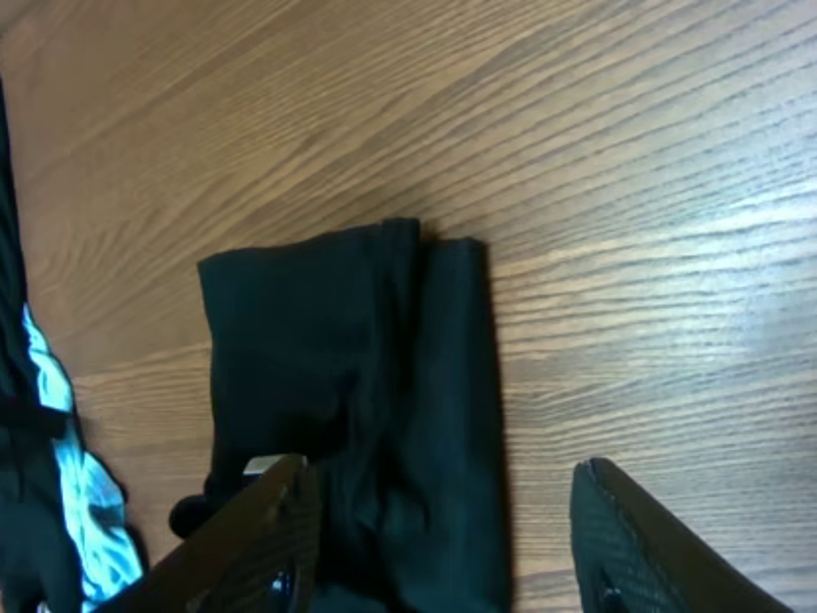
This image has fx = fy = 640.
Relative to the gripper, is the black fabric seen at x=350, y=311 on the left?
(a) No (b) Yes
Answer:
b
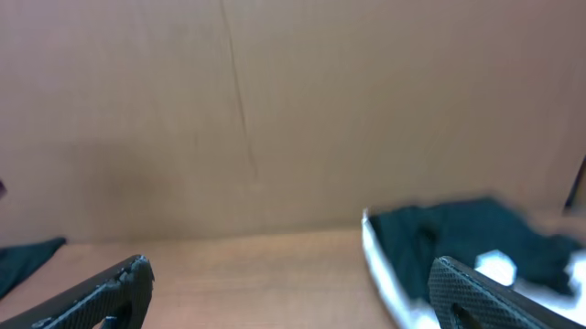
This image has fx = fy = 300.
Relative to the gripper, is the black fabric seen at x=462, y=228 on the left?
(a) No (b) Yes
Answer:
a
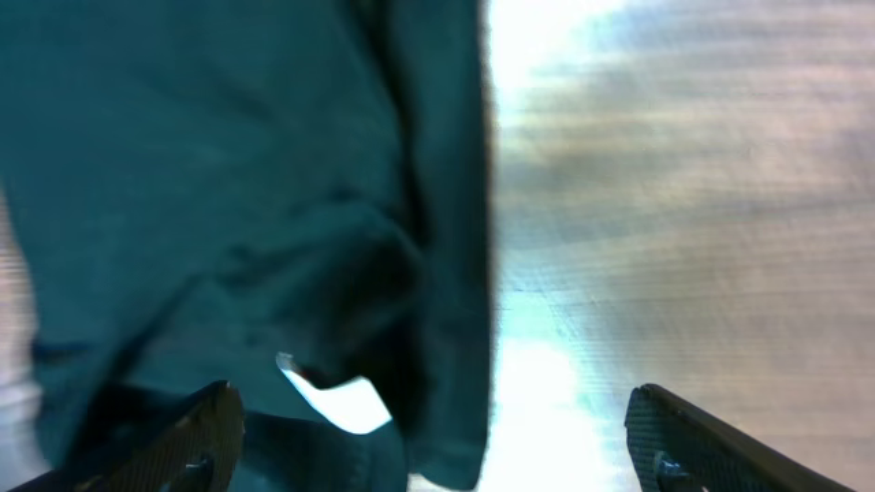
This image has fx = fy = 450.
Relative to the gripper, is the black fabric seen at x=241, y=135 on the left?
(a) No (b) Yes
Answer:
b
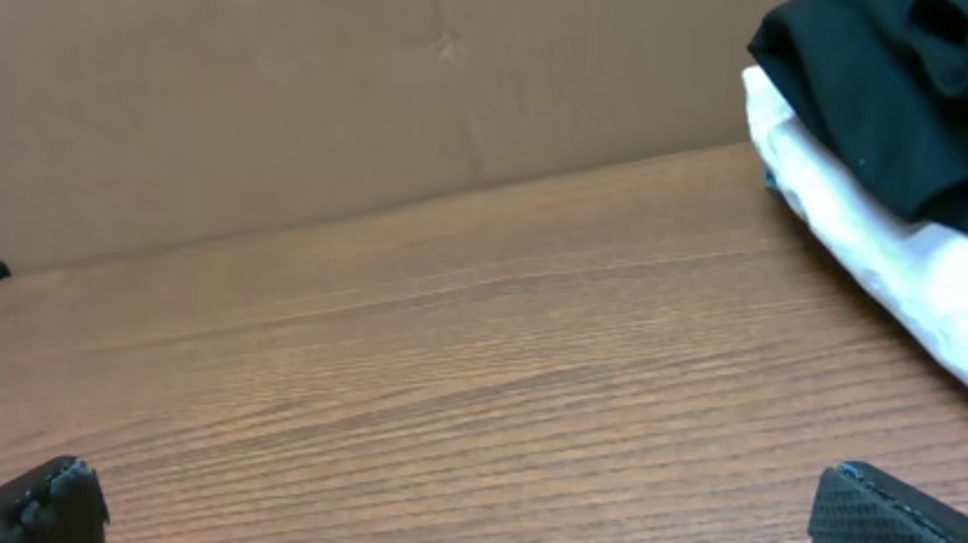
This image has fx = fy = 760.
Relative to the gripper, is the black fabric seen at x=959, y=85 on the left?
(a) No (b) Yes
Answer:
a
